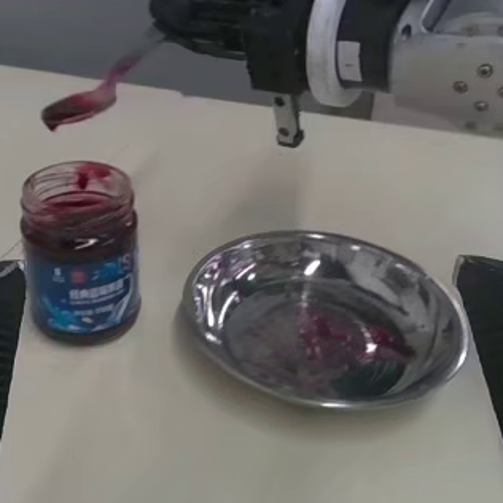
If the dark jam were shoved to the left across the picture, would it head toward the edge or the middle?
[1] the edge
[2] the middle
-> [1]
Suppose the picture is rotated 270 degrees clockwise. Is the dark jam then in the top or bottom half?
[1] bottom
[2] top
-> [1]
